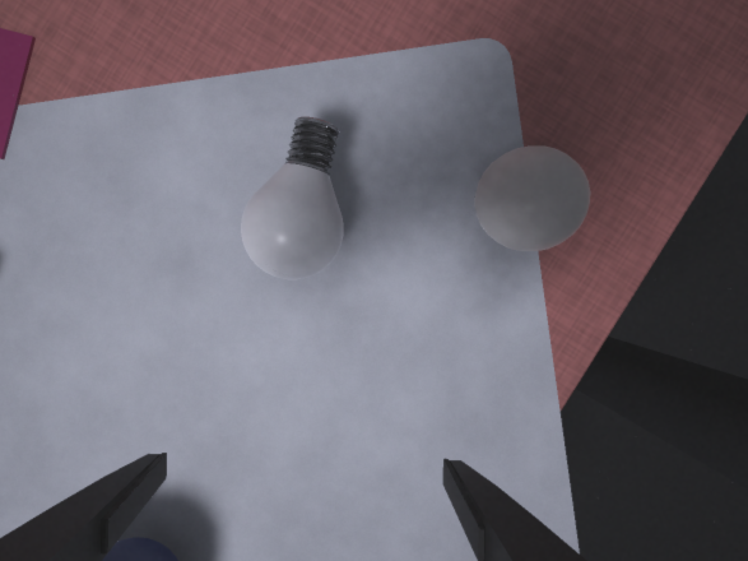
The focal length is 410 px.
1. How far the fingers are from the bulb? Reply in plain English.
Looks like 0.114 m.
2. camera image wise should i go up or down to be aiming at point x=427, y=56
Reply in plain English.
Needs to go up.
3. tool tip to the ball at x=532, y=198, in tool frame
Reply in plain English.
I'd say 0.104 m to the right, 0.100 m up and 0.057 m forward.
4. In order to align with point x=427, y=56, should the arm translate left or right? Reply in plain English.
I'm going with right.
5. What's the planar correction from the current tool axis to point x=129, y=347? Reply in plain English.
I'd say 0.120 m to the left and 0.015 m up.
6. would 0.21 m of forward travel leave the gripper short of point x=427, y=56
no
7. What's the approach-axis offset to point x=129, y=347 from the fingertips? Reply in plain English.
Point x=129, y=347 is 0.118 m ahead.
